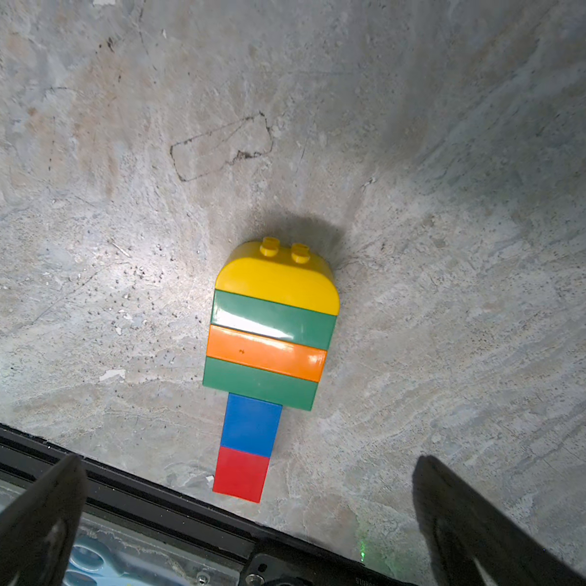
**sideways offset the green brick at (273, 320) vs gripper
I need it in cm.**
1.4 right

**Is 20 centimeters more than the distance from the fingertips to the blue brick at (251, 422)? Return a boolean.**
true

**How far away from the viewer does the green brick at (273, 320) sit? I need it in cm. Number only.**
17.1

